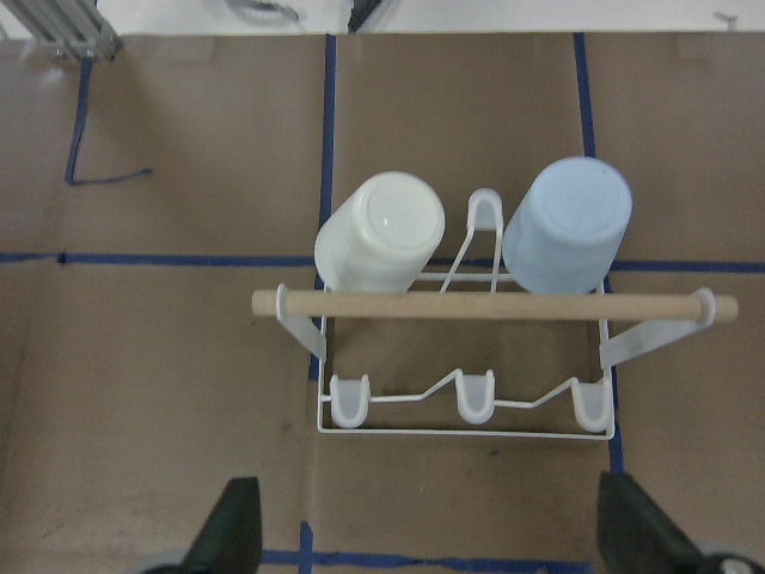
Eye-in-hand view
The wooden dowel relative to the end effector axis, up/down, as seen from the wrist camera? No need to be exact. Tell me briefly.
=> Nudge it 0.04 m up.
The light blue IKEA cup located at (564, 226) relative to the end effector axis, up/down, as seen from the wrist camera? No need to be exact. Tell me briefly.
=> Nudge it 0.08 m up.
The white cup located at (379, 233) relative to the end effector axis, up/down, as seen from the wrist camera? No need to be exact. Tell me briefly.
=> Nudge it 0.07 m up.
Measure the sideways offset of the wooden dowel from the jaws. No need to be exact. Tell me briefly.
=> That's 0.04 m to the right.
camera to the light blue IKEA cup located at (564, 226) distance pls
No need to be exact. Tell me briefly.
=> Somewhere near 0.33 m.
